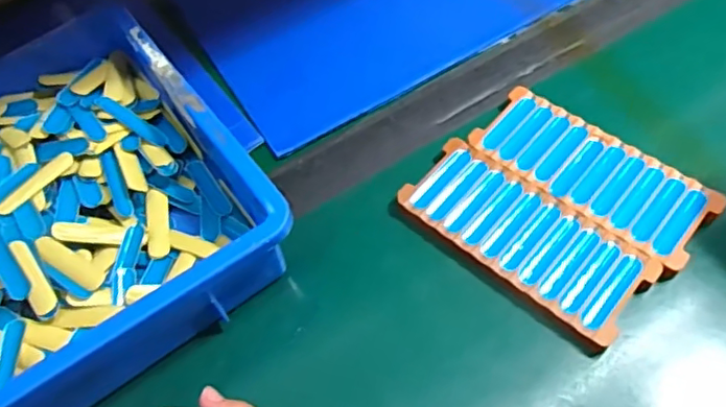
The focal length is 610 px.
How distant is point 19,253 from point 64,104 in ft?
0.442

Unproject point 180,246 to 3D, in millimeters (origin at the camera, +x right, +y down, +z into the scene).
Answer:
(-136, 32, 454)

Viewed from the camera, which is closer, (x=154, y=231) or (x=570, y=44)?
(x=154, y=231)

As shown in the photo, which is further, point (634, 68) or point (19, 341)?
point (634, 68)

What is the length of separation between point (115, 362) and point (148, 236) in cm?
10.0

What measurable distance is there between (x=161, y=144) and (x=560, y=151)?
0.315 metres

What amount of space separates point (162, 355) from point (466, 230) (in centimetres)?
22.7

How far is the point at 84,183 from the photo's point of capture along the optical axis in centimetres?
46.5

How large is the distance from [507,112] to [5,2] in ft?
1.796

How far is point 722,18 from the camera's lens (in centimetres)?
51.0

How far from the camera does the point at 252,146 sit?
510 millimetres

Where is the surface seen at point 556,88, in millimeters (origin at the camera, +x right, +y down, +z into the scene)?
(164, -98, 507)

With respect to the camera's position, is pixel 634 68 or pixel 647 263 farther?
pixel 634 68

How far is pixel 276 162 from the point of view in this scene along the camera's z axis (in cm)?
50.7

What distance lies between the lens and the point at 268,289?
0.443 m

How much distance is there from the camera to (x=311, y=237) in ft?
1.506

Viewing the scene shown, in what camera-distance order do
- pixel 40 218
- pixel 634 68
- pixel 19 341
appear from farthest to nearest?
1. pixel 634 68
2. pixel 40 218
3. pixel 19 341

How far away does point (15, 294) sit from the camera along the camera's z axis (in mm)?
404

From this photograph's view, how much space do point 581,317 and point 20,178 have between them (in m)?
0.409

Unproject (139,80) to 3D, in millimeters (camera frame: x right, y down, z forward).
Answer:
(-193, -106, 522)

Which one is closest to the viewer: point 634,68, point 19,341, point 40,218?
point 19,341

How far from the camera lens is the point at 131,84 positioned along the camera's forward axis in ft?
1.690

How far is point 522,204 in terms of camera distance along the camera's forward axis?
439 millimetres
